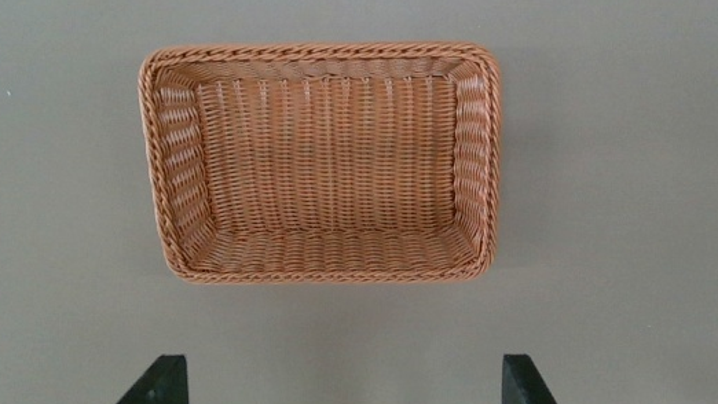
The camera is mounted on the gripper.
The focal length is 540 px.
How far left/right must the TCP travel to sit in line with the brown wicker basket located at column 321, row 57? A rough figure will do.
Answer: 45 mm to the left
up or down, end-effector frame, gripper line to the brown wicker basket, how far
A rough figure will do.
Answer: 134 mm up
Distance from the jaw tips to the brown wicker basket along the approach axis? A rough figure will do.
Answer: 348 mm
